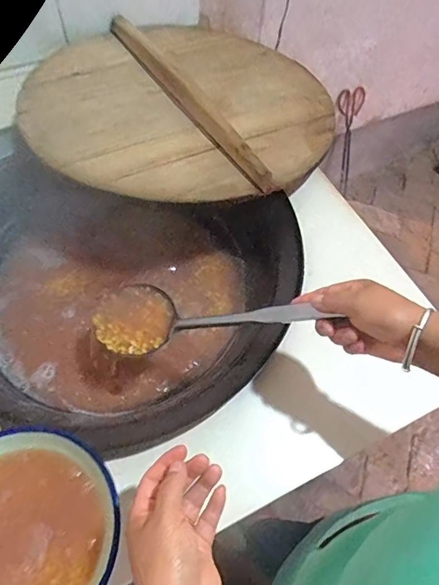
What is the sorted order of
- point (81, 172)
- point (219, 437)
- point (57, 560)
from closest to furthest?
point (57, 560)
point (219, 437)
point (81, 172)

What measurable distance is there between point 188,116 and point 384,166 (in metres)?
1.333

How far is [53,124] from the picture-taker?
28.12 inches

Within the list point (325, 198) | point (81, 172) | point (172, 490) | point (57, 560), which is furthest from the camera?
point (325, 198)

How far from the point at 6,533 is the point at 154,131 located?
59.7 cm

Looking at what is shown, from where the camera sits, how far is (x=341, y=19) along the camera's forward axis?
122.6 cm

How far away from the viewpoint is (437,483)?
50.22 inches

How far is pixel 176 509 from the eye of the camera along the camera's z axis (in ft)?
1.091

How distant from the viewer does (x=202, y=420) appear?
554 mm

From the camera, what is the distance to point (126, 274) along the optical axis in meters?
0.801

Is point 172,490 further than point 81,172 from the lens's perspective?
No

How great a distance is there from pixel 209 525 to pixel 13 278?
0.565 metres

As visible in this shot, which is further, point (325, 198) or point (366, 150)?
point (366, 150)

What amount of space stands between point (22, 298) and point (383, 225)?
146.9 cm

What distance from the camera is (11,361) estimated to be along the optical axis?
0.683 metres

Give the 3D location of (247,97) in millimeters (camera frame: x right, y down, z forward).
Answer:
(52, -372, 825)

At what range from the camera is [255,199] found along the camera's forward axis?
0.656 m

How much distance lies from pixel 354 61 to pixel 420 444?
120.4 cm

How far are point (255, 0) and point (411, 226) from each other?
1086 mm

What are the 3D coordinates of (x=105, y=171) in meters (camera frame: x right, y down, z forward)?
(-0.173, -0.183, 0.654)

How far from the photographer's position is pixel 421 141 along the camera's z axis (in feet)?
6.036

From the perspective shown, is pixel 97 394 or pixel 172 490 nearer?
pixel 172 490

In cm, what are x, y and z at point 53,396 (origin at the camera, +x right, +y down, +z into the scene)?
(-24.9, 15.7, 65.0)
